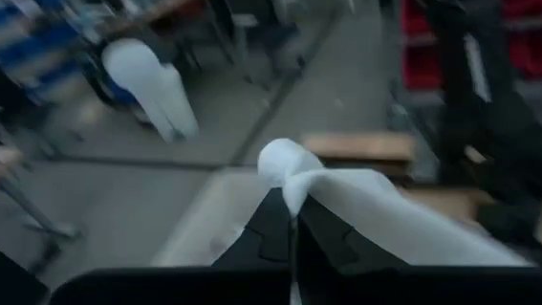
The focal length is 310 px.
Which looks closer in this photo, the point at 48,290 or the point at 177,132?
the point at 48,290

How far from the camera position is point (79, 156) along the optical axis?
316.2 cm

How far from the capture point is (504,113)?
438 mm

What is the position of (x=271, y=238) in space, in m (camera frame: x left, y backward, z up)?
(0.000, -0.070, -0.019)

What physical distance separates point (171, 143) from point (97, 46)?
983mm

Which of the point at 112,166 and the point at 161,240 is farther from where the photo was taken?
the point at 112,166

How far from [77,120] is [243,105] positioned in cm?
204.1

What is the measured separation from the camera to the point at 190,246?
47.4 cm

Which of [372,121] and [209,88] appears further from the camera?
[209,88]

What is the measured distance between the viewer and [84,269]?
6.381 feet

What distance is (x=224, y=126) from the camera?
2.701 m

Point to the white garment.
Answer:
(291, 171)

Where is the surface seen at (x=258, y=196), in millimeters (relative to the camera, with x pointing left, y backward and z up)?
(21, -518, -73)

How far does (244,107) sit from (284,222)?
280.9 cm

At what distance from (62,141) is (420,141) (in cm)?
385.7

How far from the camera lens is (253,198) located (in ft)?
1.727

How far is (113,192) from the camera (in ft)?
8.173

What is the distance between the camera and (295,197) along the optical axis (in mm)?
96
